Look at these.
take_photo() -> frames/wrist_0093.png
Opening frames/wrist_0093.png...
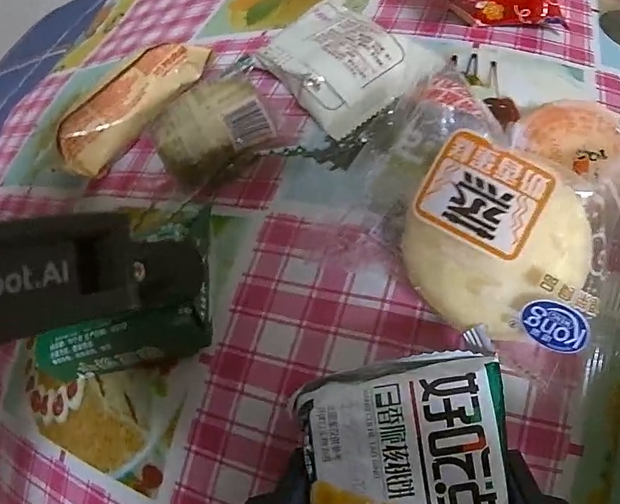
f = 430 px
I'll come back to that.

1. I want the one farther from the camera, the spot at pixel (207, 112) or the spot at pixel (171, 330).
The spot at pixel (207, 112).
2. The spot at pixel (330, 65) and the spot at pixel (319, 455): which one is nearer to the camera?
The spot at pixel (319, 455).
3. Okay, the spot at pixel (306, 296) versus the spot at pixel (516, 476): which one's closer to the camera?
The spot at pixel (516, 476).
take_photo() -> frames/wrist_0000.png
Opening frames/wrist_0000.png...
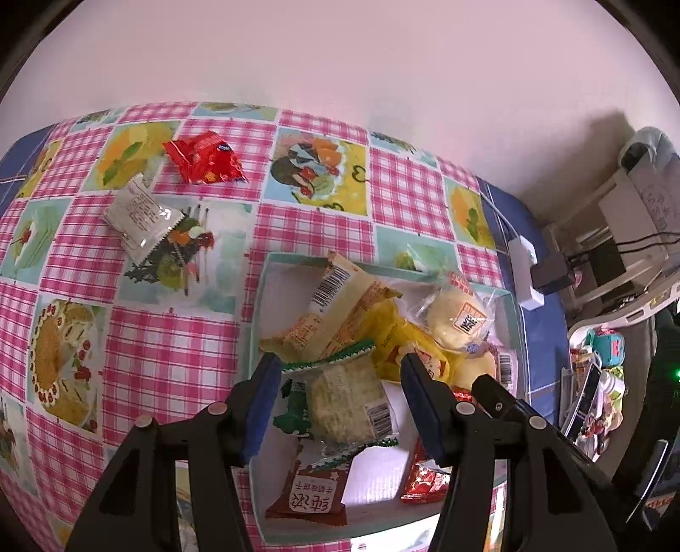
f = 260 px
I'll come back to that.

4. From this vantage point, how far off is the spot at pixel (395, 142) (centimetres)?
33.9 centimeters.
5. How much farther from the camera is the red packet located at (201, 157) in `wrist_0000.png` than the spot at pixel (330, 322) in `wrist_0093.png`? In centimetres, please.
4.5 centimeters.
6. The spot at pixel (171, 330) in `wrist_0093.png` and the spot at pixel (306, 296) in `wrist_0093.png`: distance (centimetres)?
4.8 centimeters.
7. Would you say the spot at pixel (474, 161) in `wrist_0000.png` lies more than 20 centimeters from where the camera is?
Yep.
